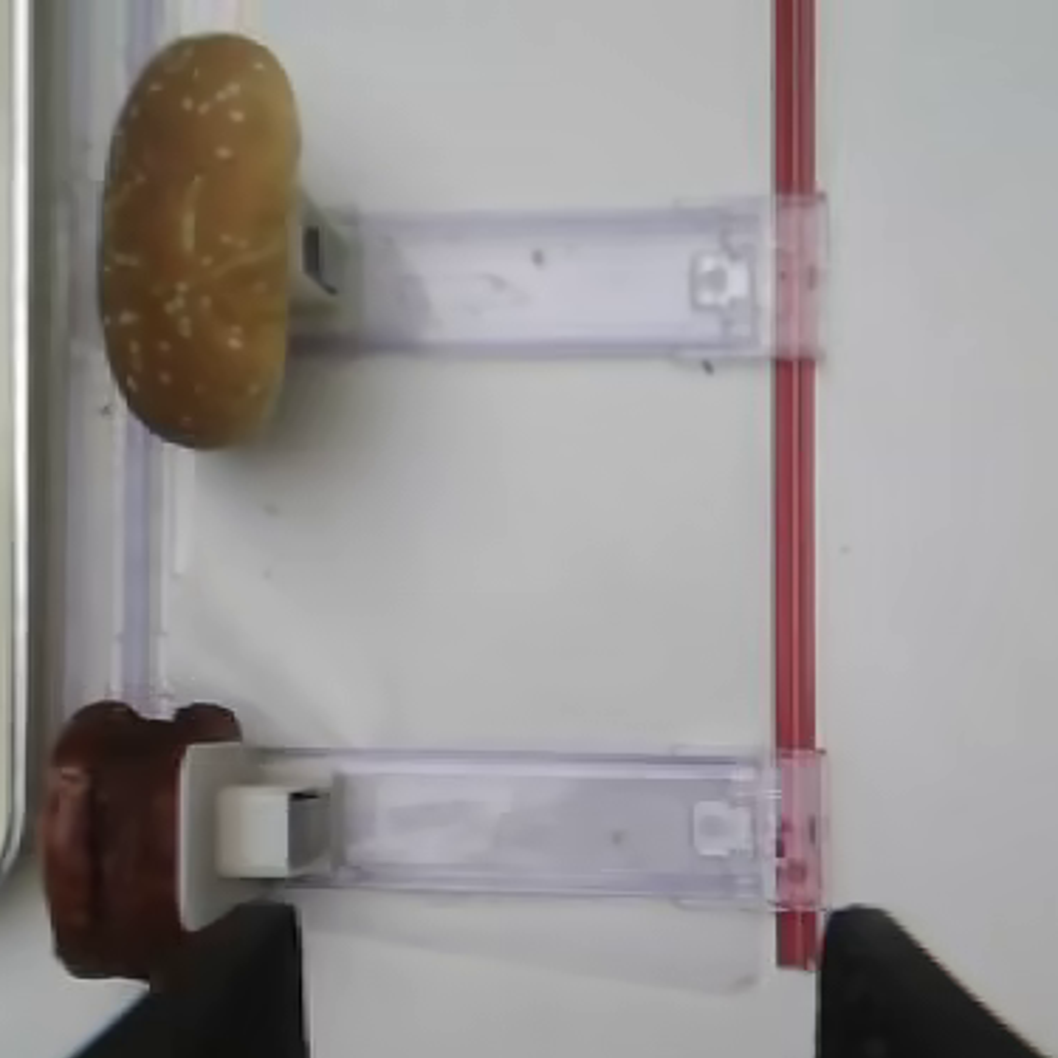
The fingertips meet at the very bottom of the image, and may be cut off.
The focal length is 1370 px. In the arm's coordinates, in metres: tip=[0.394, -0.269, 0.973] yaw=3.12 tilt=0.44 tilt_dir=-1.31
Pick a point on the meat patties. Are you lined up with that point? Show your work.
Meat patties: pixel (105, 836)
Where the gripper would land: (666, 805)
Offset right in the picture ≈ -0.115 m
Offset up in the picture ≈ -0.004 m
Picture right, in the arm's axes = (cos(yaw), sin(yaw)) = (cos(3.12), sin(3.12)) = (-1.000, 0.022)
Picture up, in the arm's axes = (-sin(yaw), cos(yaw)) = (-0.022, -1.000)
Move = offset right * picture right + offset up * picture up = -0.115 * (-1.000, 0.022) + (-0.004) * (-0.022, -1.000) = (0.115, 0.001) m
New position = tip + move = (0.394, -0.269) + (0.115, 0.001) = (0.509, -0.268) m
Distance to move = sqrt(0.115^2 + 0.001^2) = 0.115 m
Lined up (within 0.02 m)? 0.115 >= 0.02, so no
